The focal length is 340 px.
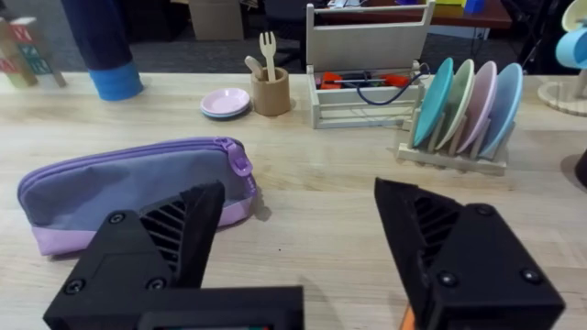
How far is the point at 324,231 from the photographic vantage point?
0.36 metres

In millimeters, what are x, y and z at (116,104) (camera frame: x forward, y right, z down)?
(573, -308, -95)

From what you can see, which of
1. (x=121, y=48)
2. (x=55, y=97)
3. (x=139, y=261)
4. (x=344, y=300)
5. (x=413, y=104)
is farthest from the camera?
(x=55, y=97)

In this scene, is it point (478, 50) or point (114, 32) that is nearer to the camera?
point (114, 32)

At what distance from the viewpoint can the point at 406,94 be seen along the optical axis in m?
0.51

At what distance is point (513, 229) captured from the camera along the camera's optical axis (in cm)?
35.2

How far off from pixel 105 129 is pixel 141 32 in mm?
3244

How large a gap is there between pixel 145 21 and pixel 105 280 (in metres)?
3.65

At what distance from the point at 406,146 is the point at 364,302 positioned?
22.0 cm

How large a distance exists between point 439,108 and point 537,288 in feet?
0.97

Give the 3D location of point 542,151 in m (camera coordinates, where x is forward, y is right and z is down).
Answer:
(0.449, 0.329, -0.012)

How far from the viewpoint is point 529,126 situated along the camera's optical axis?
49.3 centimetres

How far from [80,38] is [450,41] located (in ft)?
10.13

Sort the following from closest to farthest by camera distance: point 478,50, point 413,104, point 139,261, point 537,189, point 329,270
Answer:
1. point 139,261
2. point 329,270
3. point 537,189
4. point 413,104
5. point 478,50

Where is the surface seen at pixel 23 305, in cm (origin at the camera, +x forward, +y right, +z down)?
(30.0, -24.5, 13.0)

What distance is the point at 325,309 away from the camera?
11.48 inches

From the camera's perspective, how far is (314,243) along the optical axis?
345 millimetres

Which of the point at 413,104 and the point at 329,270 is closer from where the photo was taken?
the point at 329,270

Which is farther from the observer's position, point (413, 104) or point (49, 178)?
point (413, 104)

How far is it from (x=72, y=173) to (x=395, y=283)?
0.32 meters

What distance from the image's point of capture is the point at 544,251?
12.99 inches

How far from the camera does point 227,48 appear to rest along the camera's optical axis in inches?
122.63

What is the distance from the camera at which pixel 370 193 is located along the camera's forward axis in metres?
0.40
